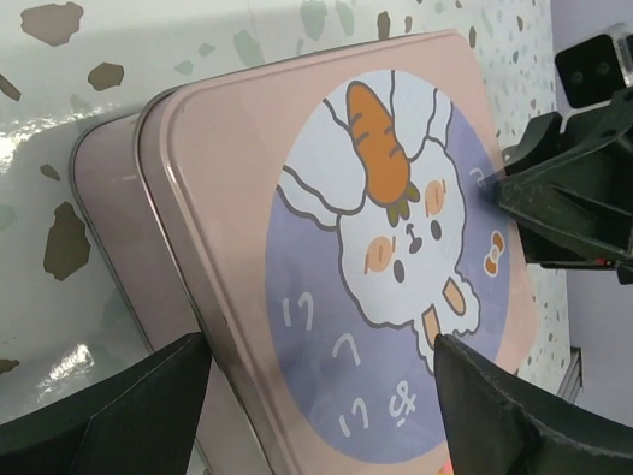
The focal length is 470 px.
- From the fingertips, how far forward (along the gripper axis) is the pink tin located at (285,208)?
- 1.0 inches
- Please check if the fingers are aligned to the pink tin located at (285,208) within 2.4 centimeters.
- nope
